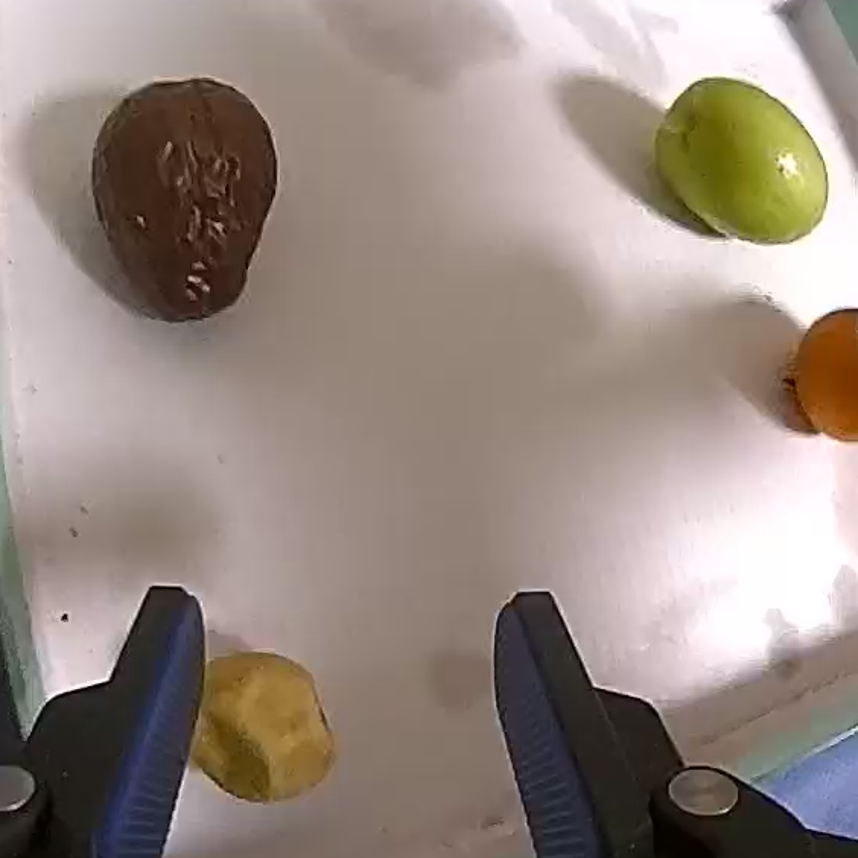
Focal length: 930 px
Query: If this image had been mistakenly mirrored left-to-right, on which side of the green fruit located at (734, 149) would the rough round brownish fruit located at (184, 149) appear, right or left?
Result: Right.
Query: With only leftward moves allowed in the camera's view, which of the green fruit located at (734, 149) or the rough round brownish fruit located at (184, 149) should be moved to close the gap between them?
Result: The green fruit.
